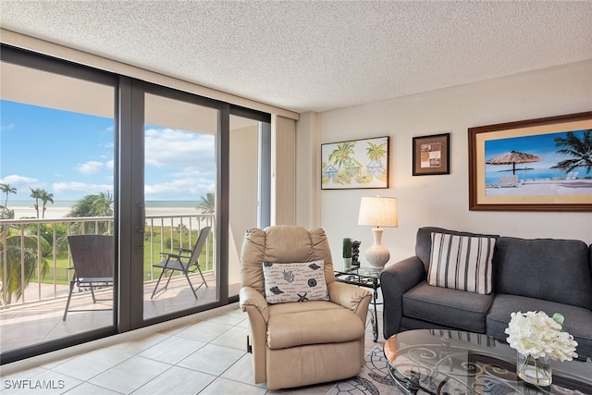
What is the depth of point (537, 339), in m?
1.439
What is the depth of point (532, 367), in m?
1.503
